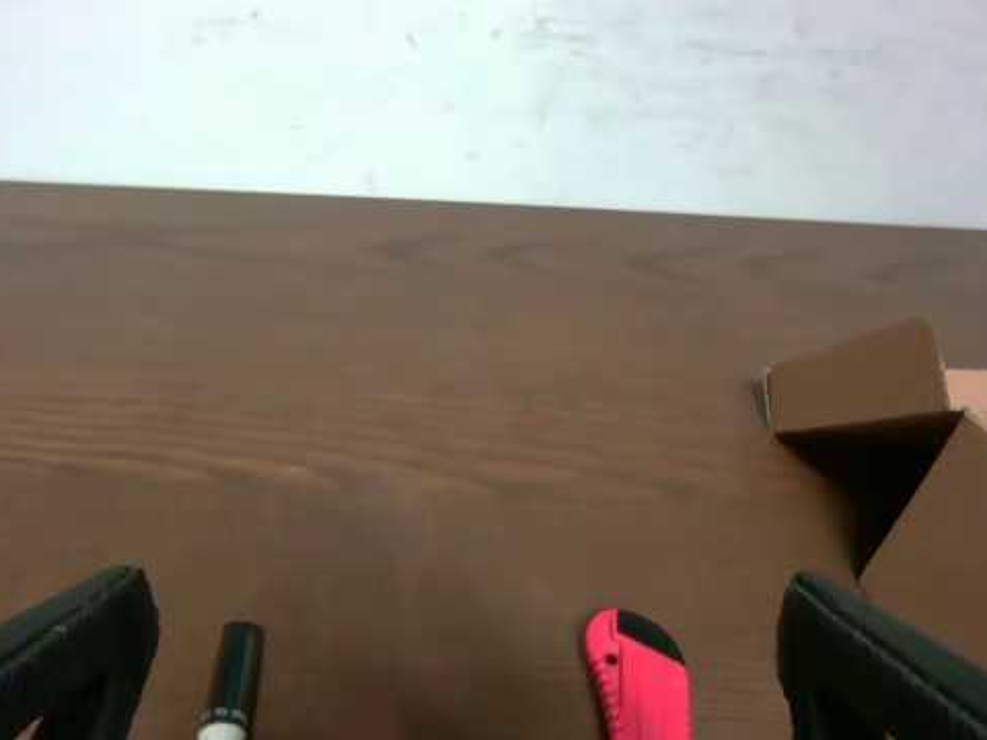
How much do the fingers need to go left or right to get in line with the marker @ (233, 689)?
3.0 in left.
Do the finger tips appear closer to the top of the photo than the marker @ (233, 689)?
Yes.
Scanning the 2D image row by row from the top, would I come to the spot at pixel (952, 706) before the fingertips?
No.
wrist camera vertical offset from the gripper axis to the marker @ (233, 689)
5.0 in down.
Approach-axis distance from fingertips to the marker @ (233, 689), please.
About 3.4 in.
